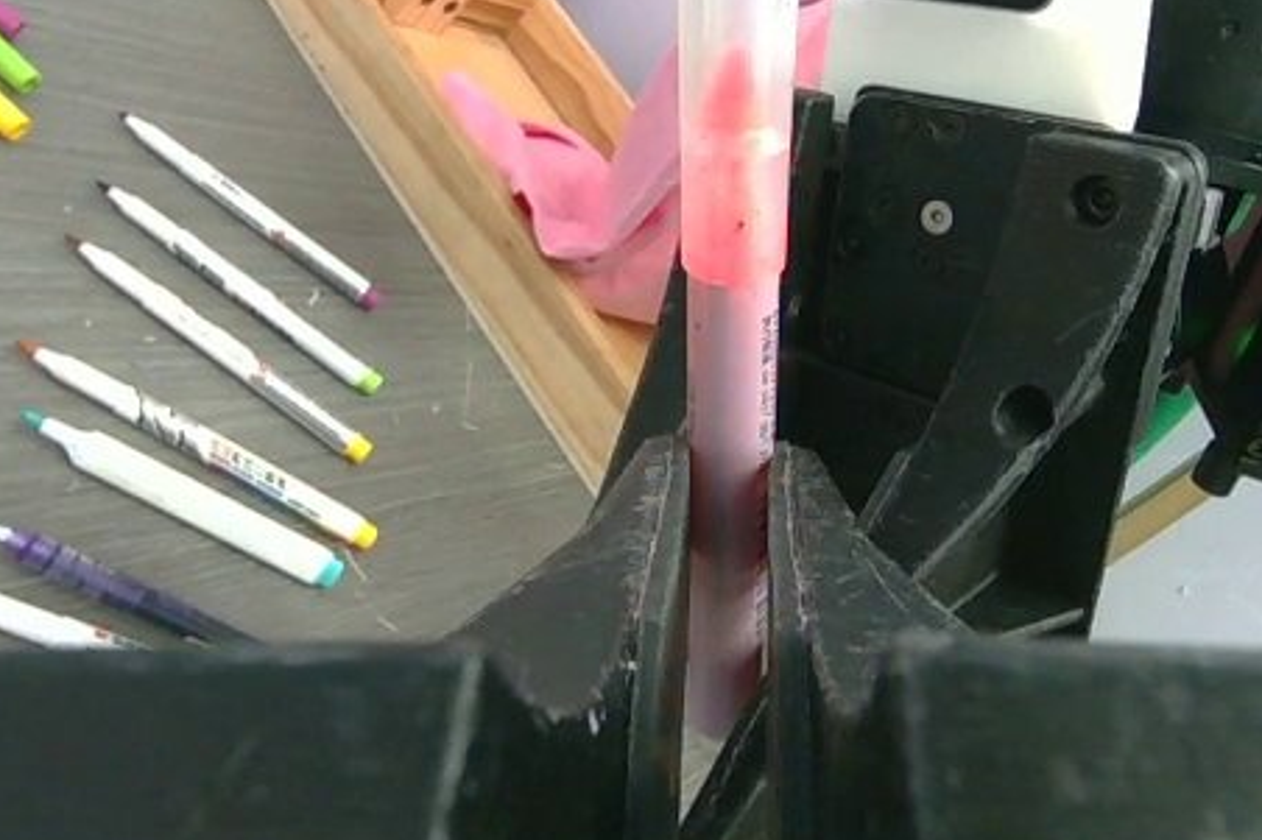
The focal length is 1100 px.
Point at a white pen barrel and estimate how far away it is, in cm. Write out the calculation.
Location: (124, 467)
Edge pixels: (76, 444), (327, 572)
Apparent size = sqrt((327 - 76)**2 + (572 - 444)**2) = 282 px
True size ~ 9.0 cm
Depth = focal length * true size / apparent size = 1100 * 9.0 / 282 = 35.1 cm
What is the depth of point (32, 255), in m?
0.388
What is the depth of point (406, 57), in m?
0.580
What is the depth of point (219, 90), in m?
0.532
